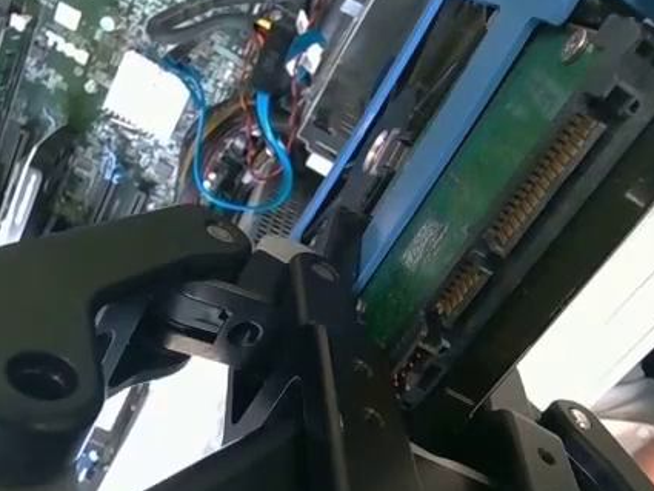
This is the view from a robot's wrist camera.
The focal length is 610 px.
Please tell me whether the spot at pixel (488, 111) or the spot at pixel (399, 425) is farther from the camera.
Answer: The spot at pixel (488, 111)
Under 76 cm from the camera, the spot at pixel (130, 54)?
Answer: Yes
Please tell me the depth of the spot at pixel (246, 407) as seen from the camera. No need to be exact.
Answer: Around 11 cm
Estimate the camera's range to the spot at pixel (414, 0). No need to be exact.
Answer: Around 25 cm
Need depth of the spot at pixel (256, 379) from the camera. No need to be exact.
Answer: Around 11 cm
what's the real distance the spot at pixel (390, 287) to the spot at pixel (130, 54)
No need to be exact.
Answer: Around 33 cm
Find the depth of the spot at pixel (390, 287). No need to be exact.
Answer: Around 12 cm
What is the Euclidean distance between the spot at pixel (399, 425) and the spot at pixel (488, 111)? No need to be exact.
Answer: Around 6 cm
